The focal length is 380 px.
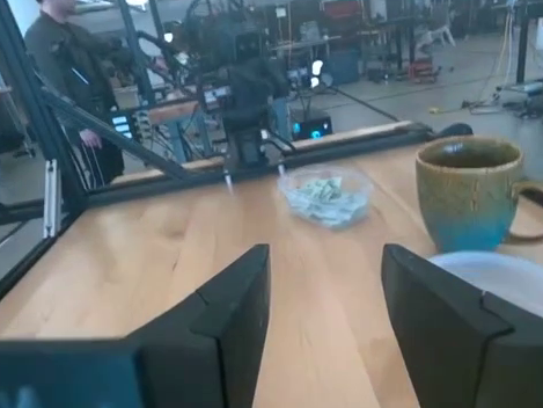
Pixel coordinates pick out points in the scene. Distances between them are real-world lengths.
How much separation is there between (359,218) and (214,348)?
1.581 feet

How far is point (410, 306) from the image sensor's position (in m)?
0.09

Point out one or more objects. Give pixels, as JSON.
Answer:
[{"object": "person", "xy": [70, 75]}]

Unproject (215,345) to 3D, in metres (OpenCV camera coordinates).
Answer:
(-0.008, 0.021, 0.056)

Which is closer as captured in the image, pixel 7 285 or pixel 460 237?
pixel 460 237

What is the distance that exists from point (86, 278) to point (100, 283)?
0.111 ft

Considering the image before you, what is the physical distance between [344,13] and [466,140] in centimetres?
466.9

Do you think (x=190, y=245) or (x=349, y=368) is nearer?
(x=349, y=368)

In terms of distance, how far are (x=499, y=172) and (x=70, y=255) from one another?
0.59 meters

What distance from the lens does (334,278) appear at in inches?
16.29

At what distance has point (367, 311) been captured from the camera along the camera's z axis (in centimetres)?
35.8

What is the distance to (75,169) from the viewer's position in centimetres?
75.8

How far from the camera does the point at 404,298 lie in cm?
8.9

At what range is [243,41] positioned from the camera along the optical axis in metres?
0.58

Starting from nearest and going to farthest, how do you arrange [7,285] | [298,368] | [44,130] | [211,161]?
[298,368], [7,285], [44,130], [211,161]

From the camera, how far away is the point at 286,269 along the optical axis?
1.470 ft

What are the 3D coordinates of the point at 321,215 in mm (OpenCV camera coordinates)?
(71, 15, 527)

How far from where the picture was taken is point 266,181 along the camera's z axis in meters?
0.73
